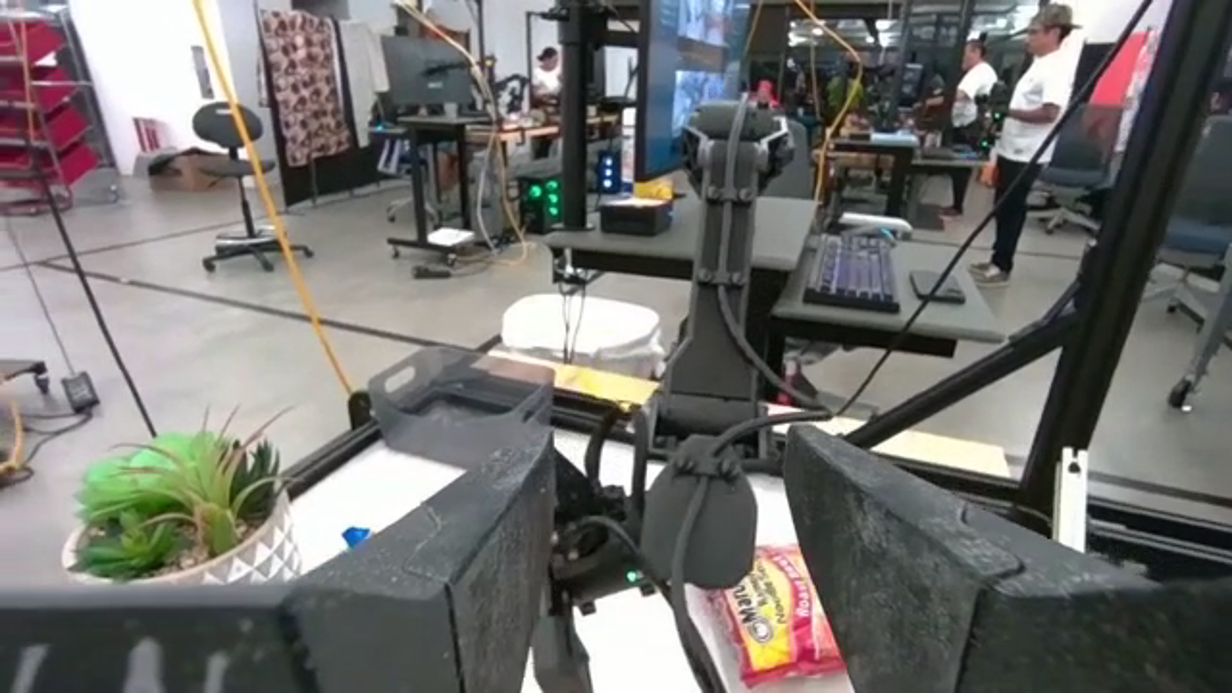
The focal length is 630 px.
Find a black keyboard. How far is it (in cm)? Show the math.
Position in the image: (853, 266)
Opposite edges: (810, 267), (894, 276)
Size in pixels = √((894 − 810)² + (276 − 267)²) = 84 px
Real size ≈ 15.1 cm
Distance = focal length × real size / size in pixels = 630 × 15.1 / 84 = 113.2 cm
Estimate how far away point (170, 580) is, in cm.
37.7
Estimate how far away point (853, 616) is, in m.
0.08
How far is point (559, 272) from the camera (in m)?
1.26
